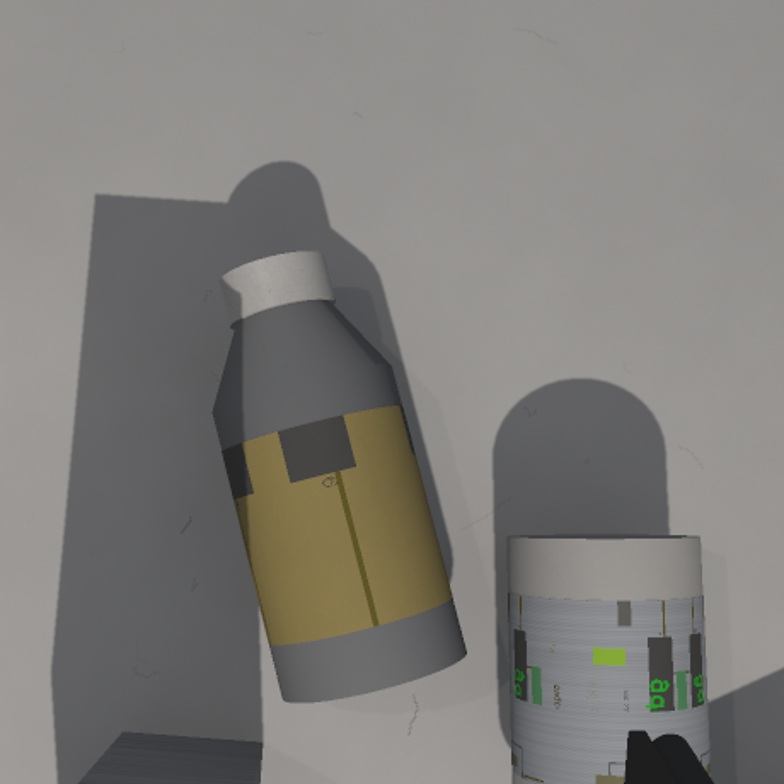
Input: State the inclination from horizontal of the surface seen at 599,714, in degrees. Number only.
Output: 19
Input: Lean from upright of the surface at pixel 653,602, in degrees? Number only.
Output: 77
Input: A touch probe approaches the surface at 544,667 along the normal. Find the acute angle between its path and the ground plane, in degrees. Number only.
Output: 38
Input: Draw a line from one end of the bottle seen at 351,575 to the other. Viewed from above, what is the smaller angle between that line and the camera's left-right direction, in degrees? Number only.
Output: 75
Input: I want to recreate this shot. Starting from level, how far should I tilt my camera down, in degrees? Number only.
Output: 82
